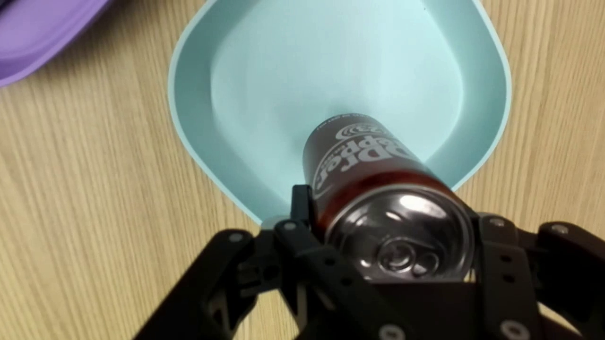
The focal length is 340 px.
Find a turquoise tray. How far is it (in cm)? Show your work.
Position in the image: (284, 64)
Edge pixels: (171, 111), (508, 111)
Size in the image = 508 - 171 = 337 px
Physical size: about 20.5 cm
Distance = focal length * physical size / size in the image = 340 * 20.5 / 337 = 20.7 cm
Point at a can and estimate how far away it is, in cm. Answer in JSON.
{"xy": [393, 220], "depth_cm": 12.7}
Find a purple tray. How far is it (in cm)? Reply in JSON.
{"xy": [43, 24], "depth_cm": 20.1}
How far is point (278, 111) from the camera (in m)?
0.23
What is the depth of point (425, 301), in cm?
8.6
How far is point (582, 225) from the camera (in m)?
0.29
